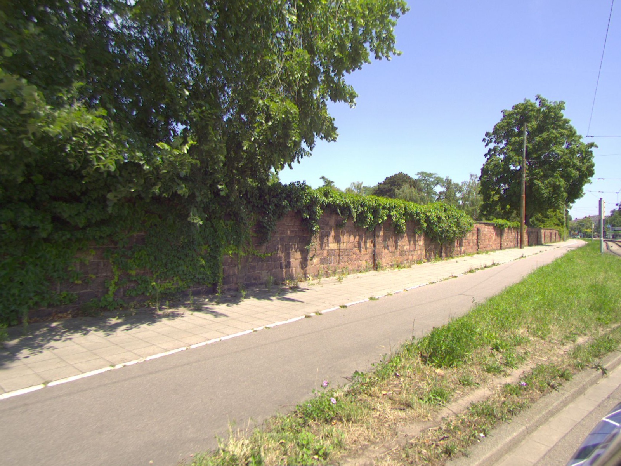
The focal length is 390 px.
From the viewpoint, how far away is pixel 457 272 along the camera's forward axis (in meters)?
13.5

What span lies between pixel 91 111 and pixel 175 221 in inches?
119

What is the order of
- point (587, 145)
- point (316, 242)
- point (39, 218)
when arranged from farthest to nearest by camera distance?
point (587, 145), point (316, 242), point (39, 218)

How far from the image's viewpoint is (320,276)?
10243mm

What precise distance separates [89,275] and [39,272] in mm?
759

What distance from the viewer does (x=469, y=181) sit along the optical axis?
79253 mm

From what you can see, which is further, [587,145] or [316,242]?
[587,145]

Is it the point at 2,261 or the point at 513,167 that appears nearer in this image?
the point at 2,261

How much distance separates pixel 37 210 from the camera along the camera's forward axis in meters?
5.13

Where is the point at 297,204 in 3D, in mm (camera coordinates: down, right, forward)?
(-674, -318, 9317)

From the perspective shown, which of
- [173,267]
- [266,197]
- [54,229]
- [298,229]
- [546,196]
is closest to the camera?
[54,229]

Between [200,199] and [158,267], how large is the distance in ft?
4.88

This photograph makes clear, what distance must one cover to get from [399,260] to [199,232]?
9.29 m

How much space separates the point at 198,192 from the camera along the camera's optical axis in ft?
21.3

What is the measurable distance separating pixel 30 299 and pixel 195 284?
2774mm

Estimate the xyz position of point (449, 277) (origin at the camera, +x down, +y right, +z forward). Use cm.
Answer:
(132, 425, 1185)

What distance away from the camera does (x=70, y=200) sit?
5650 millimetres

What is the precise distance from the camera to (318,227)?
33.0 feet

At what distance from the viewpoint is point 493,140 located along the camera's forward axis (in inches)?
1858

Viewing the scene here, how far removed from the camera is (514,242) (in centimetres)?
3306

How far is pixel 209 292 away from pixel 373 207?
6752mm

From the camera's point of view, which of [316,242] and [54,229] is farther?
[316,242]

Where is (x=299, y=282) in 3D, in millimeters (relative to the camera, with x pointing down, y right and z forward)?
(1204, -281, 9714)
